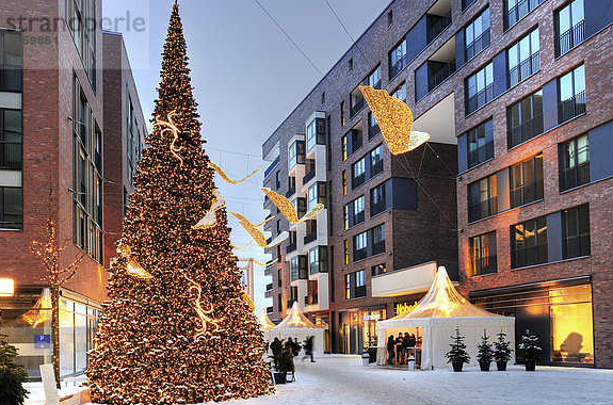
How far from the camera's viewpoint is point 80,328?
107 feet

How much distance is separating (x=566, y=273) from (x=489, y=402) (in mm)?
16047

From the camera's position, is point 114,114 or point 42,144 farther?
point 114,114

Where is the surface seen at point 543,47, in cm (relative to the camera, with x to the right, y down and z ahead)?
(1081, -709, 3125)

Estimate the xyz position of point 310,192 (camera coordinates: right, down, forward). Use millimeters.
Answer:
(410, -969, 65561)

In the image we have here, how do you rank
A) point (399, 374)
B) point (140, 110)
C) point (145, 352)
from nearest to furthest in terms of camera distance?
point (145, 352)
point (399, 374)
point (140, 110)

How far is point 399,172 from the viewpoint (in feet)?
157

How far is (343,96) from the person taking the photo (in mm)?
58423

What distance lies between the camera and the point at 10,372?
34.6 feet

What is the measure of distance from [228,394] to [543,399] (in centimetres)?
729

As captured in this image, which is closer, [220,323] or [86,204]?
[220,323]

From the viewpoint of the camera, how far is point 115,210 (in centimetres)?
4450

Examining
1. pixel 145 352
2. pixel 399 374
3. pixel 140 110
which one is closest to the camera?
pixel 145 352

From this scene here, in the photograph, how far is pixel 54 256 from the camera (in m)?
22.5

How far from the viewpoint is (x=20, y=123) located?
1039 inches

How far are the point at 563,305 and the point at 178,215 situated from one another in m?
19.5

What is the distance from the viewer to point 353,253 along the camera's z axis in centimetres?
5578

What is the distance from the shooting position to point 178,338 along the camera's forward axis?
16338 millimetres

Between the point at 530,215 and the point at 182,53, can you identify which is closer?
the point at 182,53

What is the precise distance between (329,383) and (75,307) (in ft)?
48.4

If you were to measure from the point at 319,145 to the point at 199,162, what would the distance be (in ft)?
151

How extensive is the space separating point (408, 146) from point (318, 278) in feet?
149

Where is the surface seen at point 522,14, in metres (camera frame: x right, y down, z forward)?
(10.44, -9.08, 33.00)
